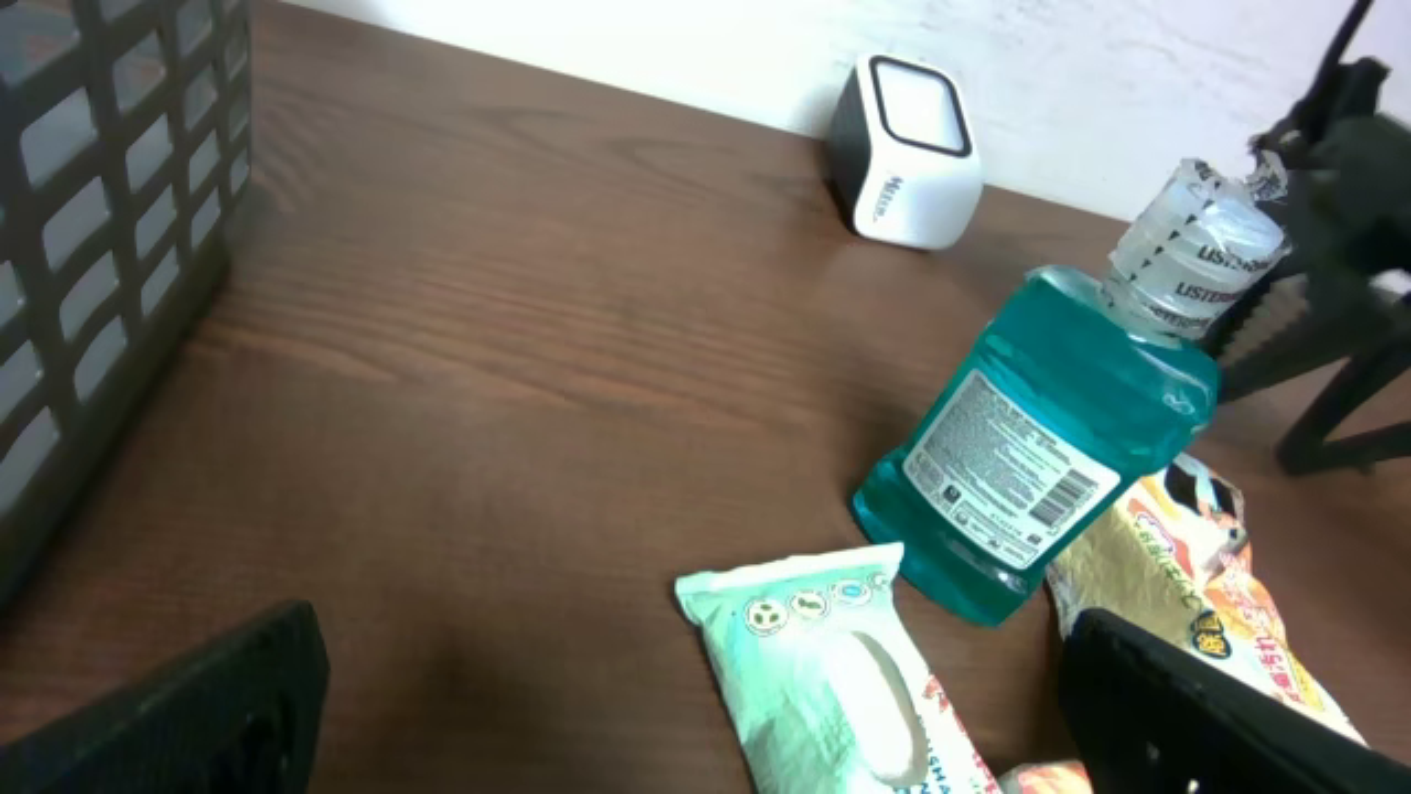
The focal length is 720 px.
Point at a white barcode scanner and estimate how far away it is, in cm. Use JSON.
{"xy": [905, 157], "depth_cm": 45.7}
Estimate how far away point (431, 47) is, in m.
0.50
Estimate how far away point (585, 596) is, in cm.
24.5
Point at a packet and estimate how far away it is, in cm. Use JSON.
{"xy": [845, 717], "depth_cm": 20.6}
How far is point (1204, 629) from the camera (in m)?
0.26
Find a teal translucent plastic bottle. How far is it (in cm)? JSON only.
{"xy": [1074, 404], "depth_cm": 22.1}
